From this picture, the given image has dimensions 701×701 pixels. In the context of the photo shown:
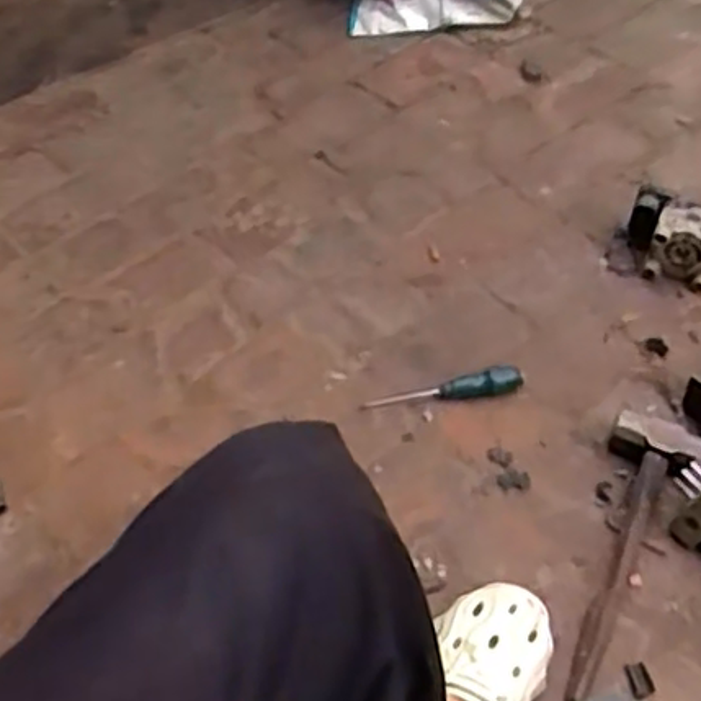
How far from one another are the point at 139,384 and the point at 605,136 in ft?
2.526

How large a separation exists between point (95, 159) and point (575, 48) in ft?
2.676

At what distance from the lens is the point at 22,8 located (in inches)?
69.16

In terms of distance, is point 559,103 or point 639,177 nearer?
point 639,177

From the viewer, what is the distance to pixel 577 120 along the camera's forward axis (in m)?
1.437

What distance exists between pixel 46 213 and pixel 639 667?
100.5cm

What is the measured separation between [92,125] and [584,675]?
1.119 m

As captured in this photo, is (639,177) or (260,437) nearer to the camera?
(260,437)

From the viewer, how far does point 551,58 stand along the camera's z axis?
1.552 meters

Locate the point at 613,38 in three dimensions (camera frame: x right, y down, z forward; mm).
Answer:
(443, -526, 1583)

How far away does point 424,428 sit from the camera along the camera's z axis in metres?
1.100

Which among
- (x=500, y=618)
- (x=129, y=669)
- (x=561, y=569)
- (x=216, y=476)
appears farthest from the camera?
(x=561, y=569)

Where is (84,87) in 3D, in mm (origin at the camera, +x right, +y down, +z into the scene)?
(-454, -449, 1574)

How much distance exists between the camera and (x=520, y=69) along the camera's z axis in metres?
1.522

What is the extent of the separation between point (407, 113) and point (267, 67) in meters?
0.298

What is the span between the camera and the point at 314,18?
5.514ft

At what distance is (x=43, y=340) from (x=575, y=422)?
26.88 inches

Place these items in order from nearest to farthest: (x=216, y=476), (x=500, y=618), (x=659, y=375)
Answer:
1. (x=216, y=476)
2. (x=500, y=618)
3. (x=659, y=375)

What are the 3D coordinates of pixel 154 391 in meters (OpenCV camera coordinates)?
(-0.242, 0.050, 1.152)

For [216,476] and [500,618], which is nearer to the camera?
[216,476]

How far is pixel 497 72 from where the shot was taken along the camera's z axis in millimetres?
1522

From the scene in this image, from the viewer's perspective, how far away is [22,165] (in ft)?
4.811

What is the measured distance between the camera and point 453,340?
3.830 ft
